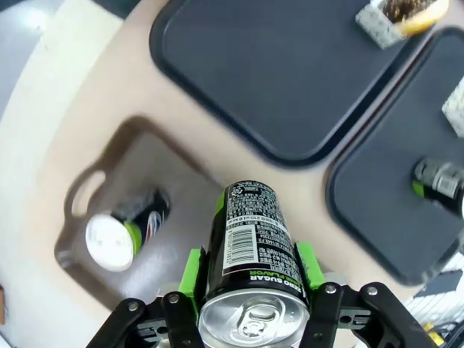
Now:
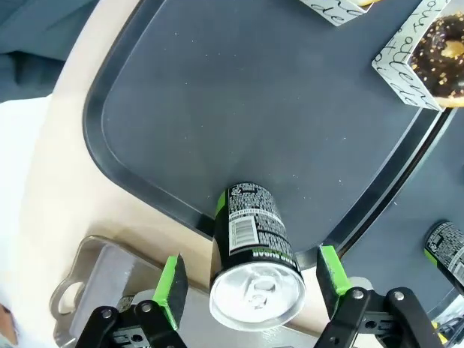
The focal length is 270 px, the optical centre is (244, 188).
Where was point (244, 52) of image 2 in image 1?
[266, 0]
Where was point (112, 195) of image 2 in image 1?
[152, 88]
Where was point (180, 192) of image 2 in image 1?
[207, 88]
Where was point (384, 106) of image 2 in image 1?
[365, 47]
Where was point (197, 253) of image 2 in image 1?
[210, 146]
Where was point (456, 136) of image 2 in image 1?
[431, 83]
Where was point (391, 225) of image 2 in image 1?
[377, 148]
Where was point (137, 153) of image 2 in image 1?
[181, 56]
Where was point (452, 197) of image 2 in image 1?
[433, 137]
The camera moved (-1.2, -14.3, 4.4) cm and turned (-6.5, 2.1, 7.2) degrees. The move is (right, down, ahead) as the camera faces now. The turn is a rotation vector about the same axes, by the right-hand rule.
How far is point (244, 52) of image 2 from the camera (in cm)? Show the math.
Same point in image 1: (266, 0)
Lens distortion: too large to triangulate
Depth ~ 19.0 cm
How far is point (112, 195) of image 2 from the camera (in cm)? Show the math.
Same point in image 1: (152, 88)
Lens distortion: too large to triangulate
Depth ~ 23.3 cm
